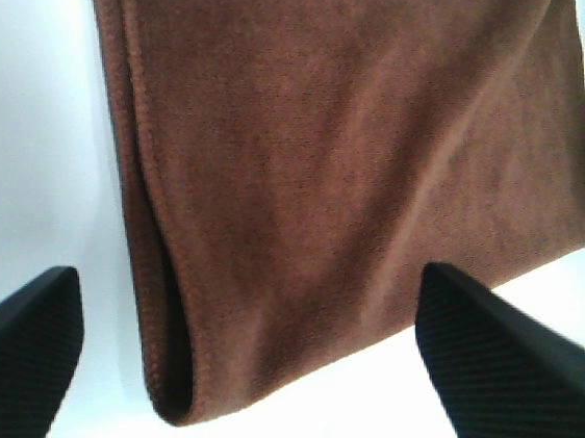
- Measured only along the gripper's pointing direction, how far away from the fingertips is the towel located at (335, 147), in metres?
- 0.11 m.
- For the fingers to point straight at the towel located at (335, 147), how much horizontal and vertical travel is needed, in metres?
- Right by 0.04 m; up by 0.00 m.
